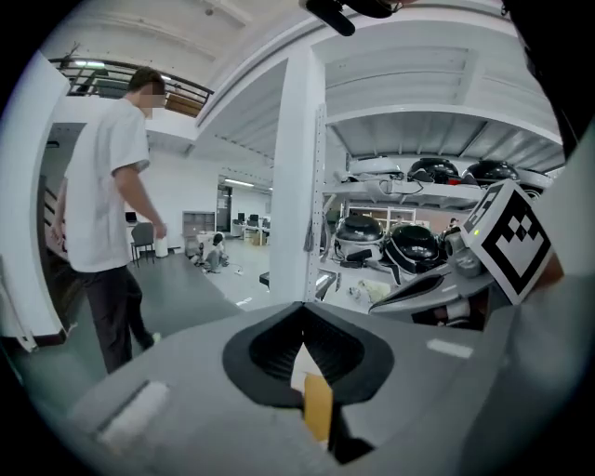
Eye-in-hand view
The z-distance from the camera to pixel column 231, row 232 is 4.8 m.
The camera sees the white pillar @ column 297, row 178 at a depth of 0.7 m.
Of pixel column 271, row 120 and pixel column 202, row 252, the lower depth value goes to pixel column 271, row 120.
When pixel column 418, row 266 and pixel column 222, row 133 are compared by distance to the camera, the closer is pixel column 418, row 266.
